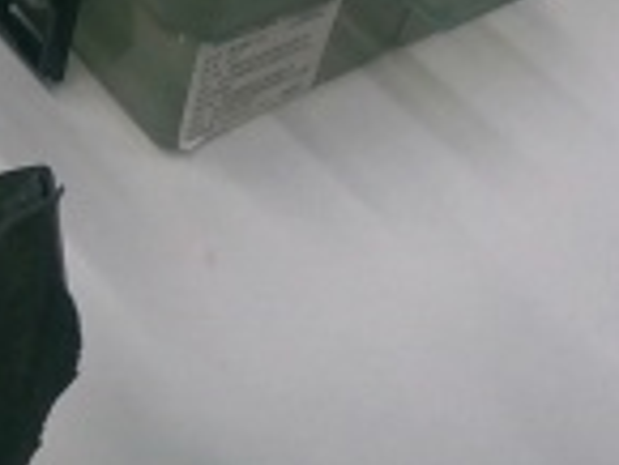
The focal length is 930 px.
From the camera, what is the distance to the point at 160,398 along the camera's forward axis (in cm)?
15.0

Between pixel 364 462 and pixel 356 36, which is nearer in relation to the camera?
pixel 364 462

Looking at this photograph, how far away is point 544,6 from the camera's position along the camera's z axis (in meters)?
0.242

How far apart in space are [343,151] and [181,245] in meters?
0.043

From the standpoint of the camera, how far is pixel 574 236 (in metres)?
0.194

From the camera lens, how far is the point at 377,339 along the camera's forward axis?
16.7 centimetres

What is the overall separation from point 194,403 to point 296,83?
7.1cm

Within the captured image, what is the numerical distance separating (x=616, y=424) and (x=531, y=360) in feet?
0.062

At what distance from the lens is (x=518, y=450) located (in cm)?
16.0

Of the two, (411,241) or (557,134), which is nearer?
(411,241)

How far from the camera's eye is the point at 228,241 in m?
0.171

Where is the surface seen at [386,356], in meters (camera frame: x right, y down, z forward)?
(0.014, 0.022, 0.165)

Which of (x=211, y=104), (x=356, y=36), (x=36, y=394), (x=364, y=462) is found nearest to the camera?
(x=36, y=394)

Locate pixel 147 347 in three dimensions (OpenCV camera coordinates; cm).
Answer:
(-2.6, 1.8, 15.5)

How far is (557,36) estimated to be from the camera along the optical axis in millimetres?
235

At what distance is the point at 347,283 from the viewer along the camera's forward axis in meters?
0.172

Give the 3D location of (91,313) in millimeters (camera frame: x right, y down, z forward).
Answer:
(-35, 13, 156)

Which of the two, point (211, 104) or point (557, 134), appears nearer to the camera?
point (211, 104)

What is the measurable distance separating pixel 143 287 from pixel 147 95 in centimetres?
3.7

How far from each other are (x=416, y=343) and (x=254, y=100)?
0.188 ft

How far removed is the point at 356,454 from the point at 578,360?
4.9 centimetres

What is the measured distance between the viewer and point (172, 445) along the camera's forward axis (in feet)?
0.480

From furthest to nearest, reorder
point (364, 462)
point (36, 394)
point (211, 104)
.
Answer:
1. point (211, 104)
2. point (364, 462)
3. point (36, 394)
